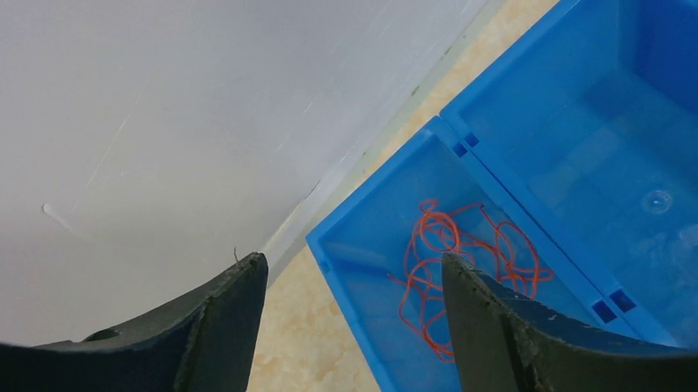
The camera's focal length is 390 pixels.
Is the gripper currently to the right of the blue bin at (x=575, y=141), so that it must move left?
No.
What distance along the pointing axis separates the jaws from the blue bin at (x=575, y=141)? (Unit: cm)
Approximately 18.0 centimeters.
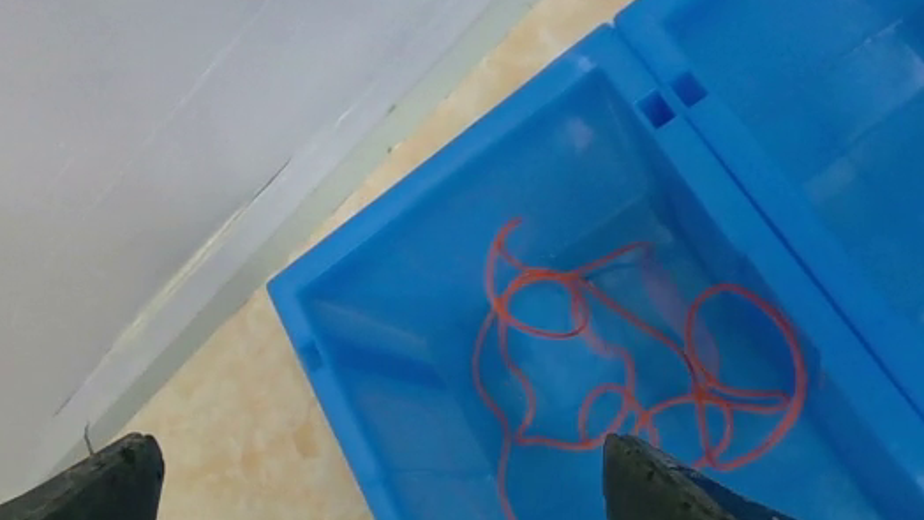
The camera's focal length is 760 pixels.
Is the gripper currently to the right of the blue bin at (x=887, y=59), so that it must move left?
No.
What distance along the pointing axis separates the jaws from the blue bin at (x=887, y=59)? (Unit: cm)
Approximately 20.2 centimeters.
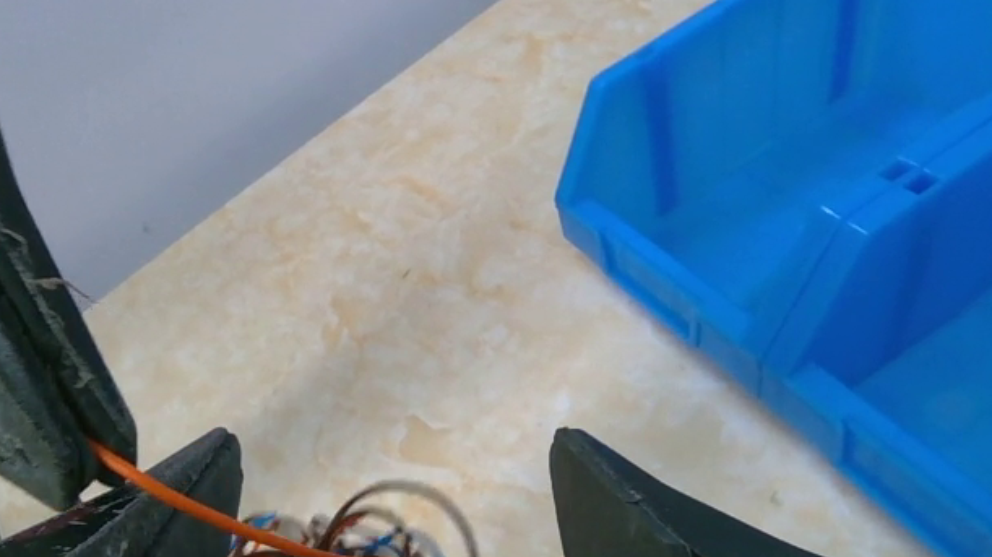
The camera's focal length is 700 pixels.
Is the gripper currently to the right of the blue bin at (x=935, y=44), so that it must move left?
No.
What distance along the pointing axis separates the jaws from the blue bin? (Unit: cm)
Approximately 29.4 centimeters.
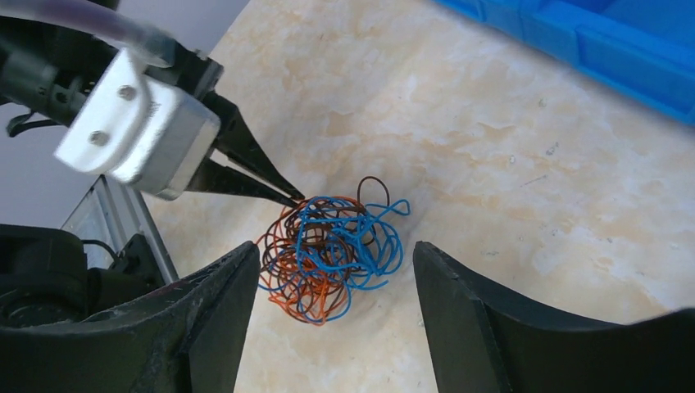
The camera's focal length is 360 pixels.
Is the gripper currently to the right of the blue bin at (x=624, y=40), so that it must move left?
No.
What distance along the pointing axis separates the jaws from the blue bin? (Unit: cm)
Approximately 10.2 centimeters.
